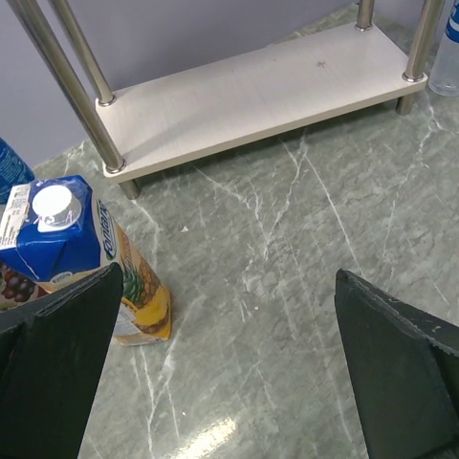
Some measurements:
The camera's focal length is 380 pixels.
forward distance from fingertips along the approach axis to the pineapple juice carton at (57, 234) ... 9 centimeters
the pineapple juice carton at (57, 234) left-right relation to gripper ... left
